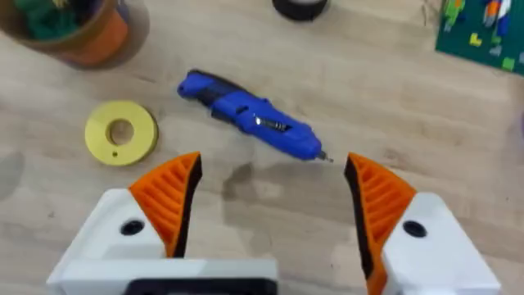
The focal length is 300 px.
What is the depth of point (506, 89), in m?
0.449
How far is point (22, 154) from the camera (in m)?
0.397
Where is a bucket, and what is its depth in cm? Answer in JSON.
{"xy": [79, 32], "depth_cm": 32.5}
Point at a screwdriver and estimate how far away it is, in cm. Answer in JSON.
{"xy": [249, 117], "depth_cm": 37.7}
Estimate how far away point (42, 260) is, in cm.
38.1
